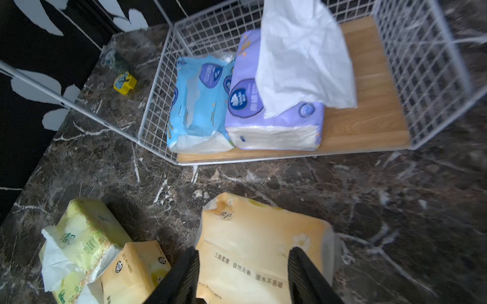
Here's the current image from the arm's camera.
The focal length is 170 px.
For someone behind the camera facing the same way, is the pale yellow pack at (139, 268) on their right-hand side?
No
Counting everything to the gripper's right as seen by the camera, is the blue pack at (196, 133) one of the things counted?
No
